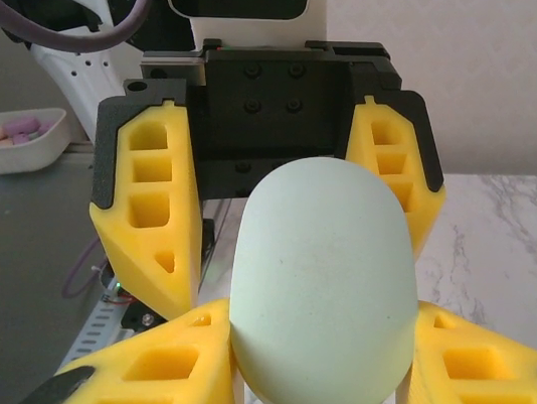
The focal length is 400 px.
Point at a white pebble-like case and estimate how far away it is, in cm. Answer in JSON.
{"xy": [324, 298], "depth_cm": 8.1}
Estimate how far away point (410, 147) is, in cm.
12.7
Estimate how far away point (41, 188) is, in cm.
72.5
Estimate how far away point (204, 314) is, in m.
0.08
